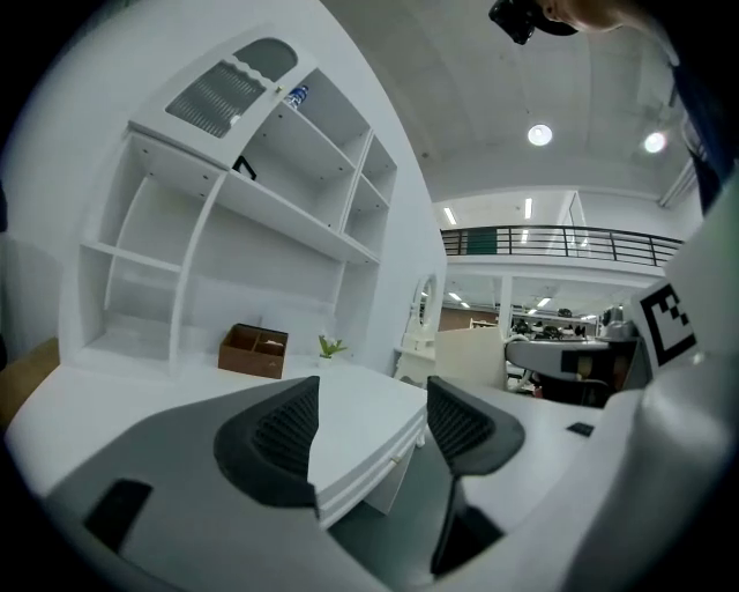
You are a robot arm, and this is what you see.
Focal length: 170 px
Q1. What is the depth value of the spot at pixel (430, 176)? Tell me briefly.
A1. 4.42 m from the camera.

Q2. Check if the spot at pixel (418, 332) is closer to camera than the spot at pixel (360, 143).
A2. no

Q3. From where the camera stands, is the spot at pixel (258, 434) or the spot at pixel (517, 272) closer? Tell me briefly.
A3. Should be the spot at pixel (258, 434).

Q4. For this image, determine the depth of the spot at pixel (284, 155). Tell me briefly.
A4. Close to 0.58 m.

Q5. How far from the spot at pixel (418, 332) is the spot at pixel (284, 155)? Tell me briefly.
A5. Close to 1.75 m.

